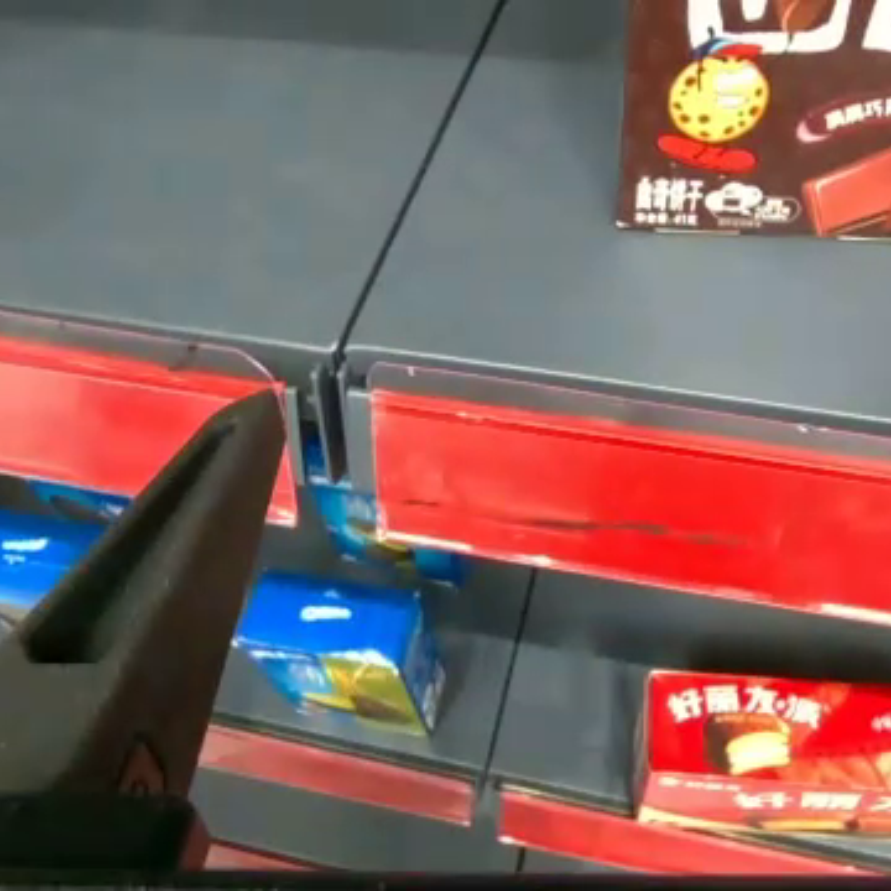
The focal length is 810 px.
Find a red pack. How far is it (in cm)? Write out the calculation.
Position in the image: (773, 756)
Edges: (841, 830), (851, 684)
Size in the image = sqrt((851 - 841)^2 + (830 - 684)^2) = 146 px
Actual size: about 8.6 cm
Depth = focal length * actual size / size in the image = 810 * 8.6 / 146 = 47.7 cm
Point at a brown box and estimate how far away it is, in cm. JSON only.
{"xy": [827, 112], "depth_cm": 19.4}
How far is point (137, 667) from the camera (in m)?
0.077
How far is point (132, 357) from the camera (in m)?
0.209
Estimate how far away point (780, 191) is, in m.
0.211
